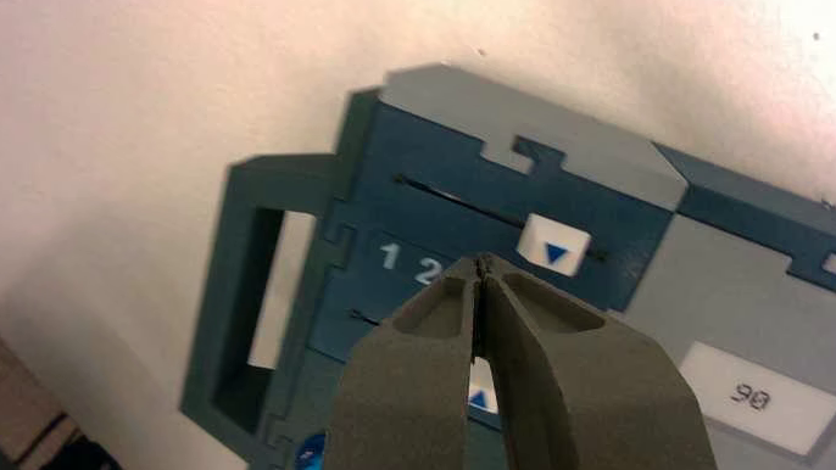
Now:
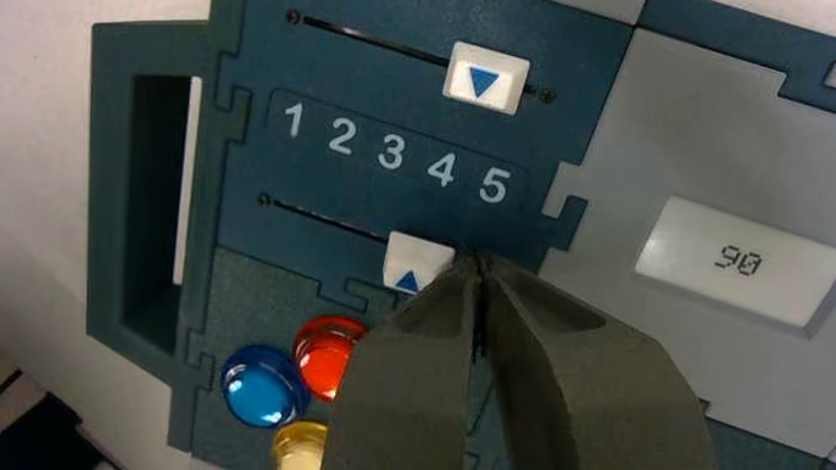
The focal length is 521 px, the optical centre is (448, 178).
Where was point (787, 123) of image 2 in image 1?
[792, 294]
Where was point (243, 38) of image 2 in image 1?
[354, 189]
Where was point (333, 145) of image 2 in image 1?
[418, 278]
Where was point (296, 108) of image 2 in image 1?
[391, 247]
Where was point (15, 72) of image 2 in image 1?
[111, 156]
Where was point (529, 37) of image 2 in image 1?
[589, 213]
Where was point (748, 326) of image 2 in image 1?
[758, 451]
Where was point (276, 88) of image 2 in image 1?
[376, 230]
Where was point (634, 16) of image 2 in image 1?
[673, 205]
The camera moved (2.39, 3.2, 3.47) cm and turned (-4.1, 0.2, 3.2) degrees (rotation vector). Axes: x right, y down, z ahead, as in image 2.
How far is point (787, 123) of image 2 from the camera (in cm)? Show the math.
In image 1: (792, 294)
Lens distortion: small
Corrected for the turn = (792, 294) rotated by (4.1, -0.2, -3.2) degrees = (790, 236)
Disparity in y = 236 − 123 = 113 px
Pixels from centre = 236 − 178 = 58 px
Depth = (focal length × move down − pixels from centre × move ahead) ÷ disparity = (521 × 3.2 − 58 × 3.47) ÷ 113 = (1667.2 − 201.26) ÷ 113 = 1465.94 ÷ 113 = 13.0 cm
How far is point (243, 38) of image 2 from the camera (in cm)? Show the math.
In image 1: (354, 189)
Lens distortion: small
Corrected for the turn = (354, 189) rotated by (4.1, -0.2, -3.2) degrees = (352, 157)
Disparity in y = 157 − 38 = 119 px
Pixels from centre = 157 − 178 = -21 px
Depth = (focal length × move down − pixels from centre × move ahead) ÷ disparity = (521 × 3.2 − (-21) × 3.47) ÷ 119 = (1667.2 − (-72.87)) ÷ 119 = 1740.07 ÷ 119 = 14.6 cm
